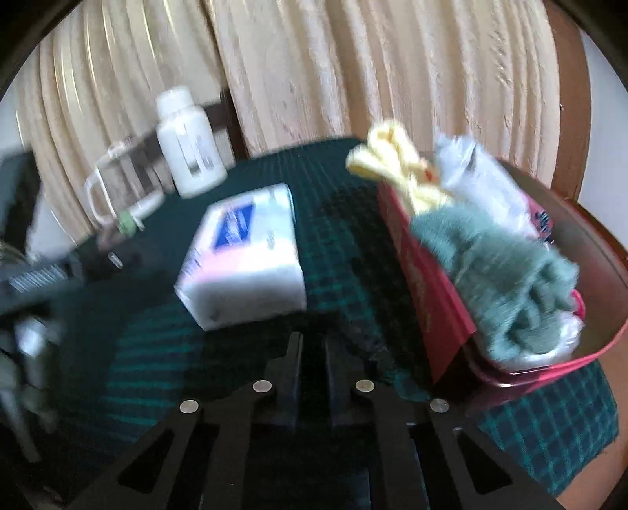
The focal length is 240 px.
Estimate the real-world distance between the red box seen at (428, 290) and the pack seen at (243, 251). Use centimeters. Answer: Roughly 11.7 cm.
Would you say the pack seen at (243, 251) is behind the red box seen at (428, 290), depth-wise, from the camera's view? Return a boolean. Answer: True
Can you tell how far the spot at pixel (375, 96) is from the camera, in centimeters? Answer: I'd say 53.9 cm.
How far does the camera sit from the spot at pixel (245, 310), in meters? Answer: 0.172 m, roughly.
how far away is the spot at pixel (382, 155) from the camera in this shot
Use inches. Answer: Roughly 6.0 in from the viewpoint.
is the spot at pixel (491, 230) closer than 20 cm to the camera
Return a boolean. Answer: True
